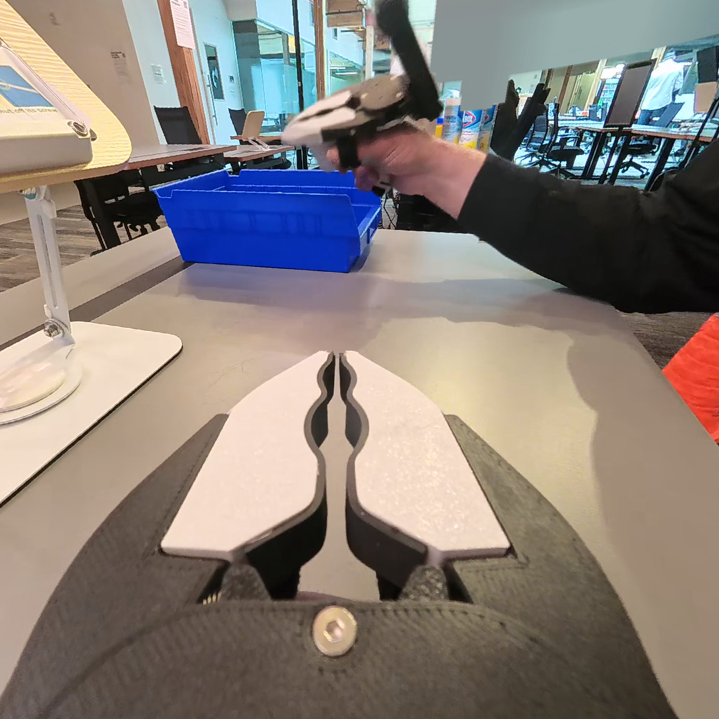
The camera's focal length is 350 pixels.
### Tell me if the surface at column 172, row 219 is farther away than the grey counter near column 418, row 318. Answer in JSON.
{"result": true}

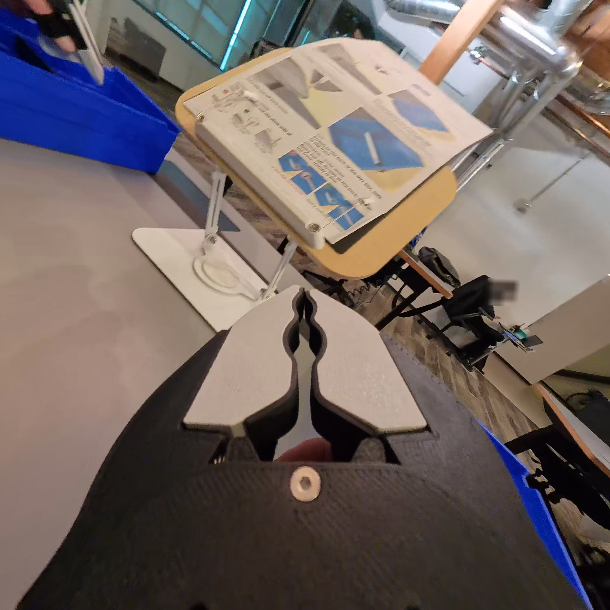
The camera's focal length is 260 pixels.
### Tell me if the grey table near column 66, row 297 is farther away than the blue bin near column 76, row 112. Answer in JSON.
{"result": false}

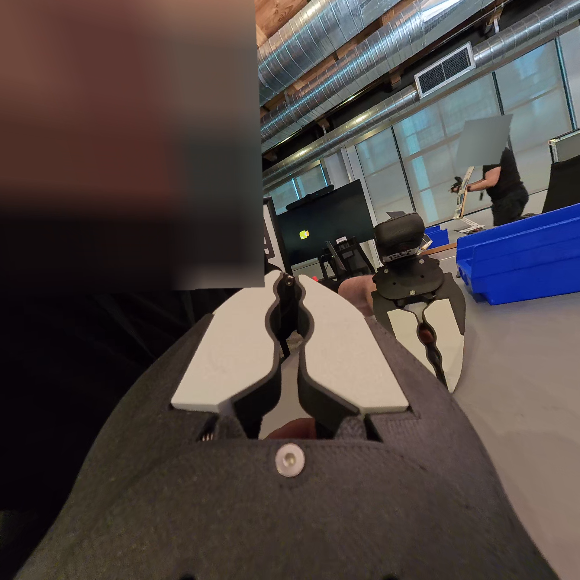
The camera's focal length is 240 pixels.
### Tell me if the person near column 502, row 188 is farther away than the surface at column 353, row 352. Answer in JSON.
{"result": true}

